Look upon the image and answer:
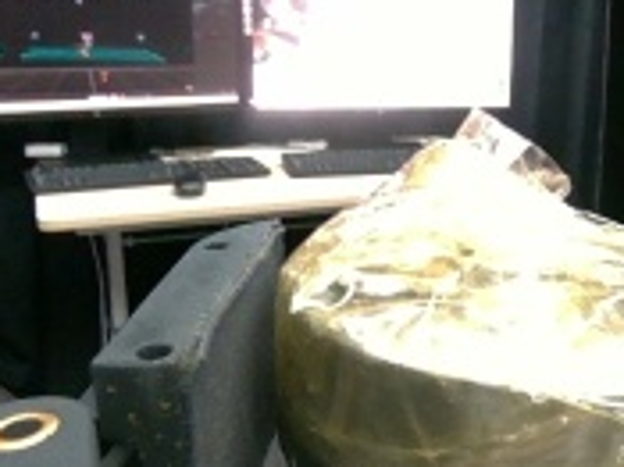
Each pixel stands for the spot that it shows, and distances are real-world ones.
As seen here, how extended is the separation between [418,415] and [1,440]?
3.7 cm

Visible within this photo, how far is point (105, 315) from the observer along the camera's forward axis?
6.054 ft

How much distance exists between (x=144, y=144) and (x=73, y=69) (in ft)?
0.845

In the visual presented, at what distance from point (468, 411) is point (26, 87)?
1712 millimetres

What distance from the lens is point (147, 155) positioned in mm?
1804

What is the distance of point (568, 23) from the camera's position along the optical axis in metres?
2.142

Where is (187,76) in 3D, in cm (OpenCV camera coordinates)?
(-26.8, -34.9, 177.7)

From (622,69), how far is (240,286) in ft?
3.639

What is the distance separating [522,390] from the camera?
0.067m

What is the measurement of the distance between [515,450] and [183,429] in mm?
31

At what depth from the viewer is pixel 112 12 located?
5.557 feet

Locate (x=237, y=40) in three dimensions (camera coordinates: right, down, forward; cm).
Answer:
(-16.1, -43.8, 180.1)

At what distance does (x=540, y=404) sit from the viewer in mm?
67

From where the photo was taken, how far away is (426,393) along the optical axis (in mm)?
71

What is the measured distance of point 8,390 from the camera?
6.481 ft

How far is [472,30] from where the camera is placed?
1832 mm

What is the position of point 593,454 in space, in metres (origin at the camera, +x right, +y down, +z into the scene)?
(0.025, 0.020, 0.067)
